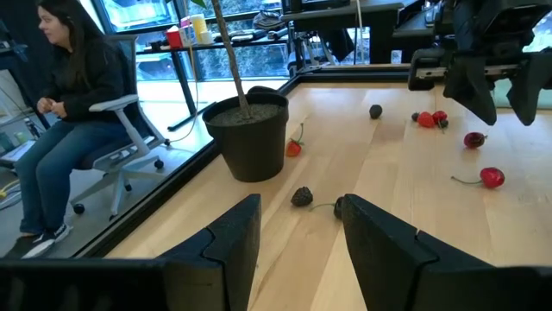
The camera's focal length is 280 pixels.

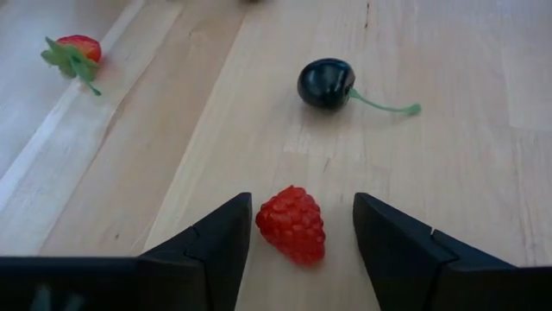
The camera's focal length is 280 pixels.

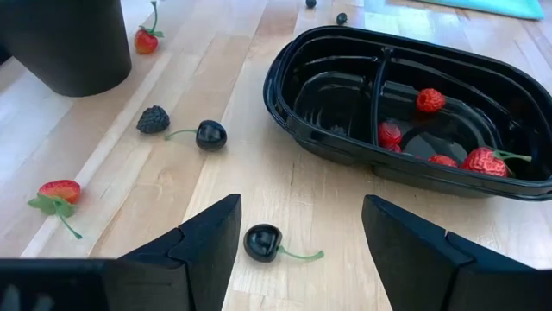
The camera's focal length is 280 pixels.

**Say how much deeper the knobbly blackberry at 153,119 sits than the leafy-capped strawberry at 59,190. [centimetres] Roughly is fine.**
5 cm

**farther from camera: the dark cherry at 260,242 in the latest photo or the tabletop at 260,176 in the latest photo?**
The tabletop

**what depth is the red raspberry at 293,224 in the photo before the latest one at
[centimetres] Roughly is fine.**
10 cm

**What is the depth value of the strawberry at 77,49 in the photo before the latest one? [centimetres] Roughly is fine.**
15 cm

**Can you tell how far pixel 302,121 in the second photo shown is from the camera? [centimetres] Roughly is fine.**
13 cm

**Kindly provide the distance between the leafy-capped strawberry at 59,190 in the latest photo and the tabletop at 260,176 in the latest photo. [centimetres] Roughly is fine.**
14 cm

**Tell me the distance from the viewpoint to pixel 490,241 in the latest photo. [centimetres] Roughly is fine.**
21 cm

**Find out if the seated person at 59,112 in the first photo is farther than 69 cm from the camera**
Yes

